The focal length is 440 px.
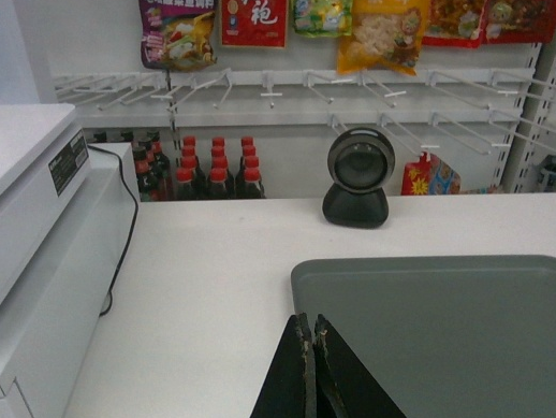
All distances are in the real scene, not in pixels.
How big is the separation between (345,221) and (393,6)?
0.557 metres

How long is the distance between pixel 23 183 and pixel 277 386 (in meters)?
0.325

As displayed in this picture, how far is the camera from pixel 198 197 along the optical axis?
2.892 ft

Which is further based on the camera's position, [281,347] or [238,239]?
[238,239]

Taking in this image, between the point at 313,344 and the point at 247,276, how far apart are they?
0.437 meters

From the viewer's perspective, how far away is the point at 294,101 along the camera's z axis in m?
1.047

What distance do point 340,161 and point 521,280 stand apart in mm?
266

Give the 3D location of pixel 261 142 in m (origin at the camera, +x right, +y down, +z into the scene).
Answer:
(-0.041, -0.165, 1.088)

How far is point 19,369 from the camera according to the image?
26.9 centimetres

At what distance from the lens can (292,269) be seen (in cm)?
53.2

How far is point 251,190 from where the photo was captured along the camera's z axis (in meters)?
0.856

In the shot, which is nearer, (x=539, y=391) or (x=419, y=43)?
(x=539, y=391)

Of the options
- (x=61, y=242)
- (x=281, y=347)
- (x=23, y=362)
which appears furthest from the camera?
(x=61, y=242)

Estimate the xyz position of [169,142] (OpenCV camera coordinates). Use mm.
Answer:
(-264, -161, 1056)

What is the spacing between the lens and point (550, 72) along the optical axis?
1.080 metres

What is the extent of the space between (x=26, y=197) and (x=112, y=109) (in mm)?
748

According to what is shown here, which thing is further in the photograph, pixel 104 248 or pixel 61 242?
pixel 104 248

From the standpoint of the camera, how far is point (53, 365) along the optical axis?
1.043ft

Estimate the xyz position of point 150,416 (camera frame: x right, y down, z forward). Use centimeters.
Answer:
(-10.6, 17.2, 34.8)

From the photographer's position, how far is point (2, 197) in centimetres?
30.5

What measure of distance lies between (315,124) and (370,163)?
50.0 cm

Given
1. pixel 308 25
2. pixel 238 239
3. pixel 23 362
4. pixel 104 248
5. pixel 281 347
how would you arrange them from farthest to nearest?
1. pixel 308 25
2. pixel 238 239
3. pixel 104 248
4. pixel 23 362
5. pixel 281 347

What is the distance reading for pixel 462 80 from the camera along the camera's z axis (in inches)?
41.31
